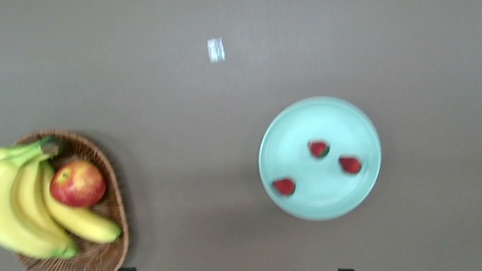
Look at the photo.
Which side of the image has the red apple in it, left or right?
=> Left
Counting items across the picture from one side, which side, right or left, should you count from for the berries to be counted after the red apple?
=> Left
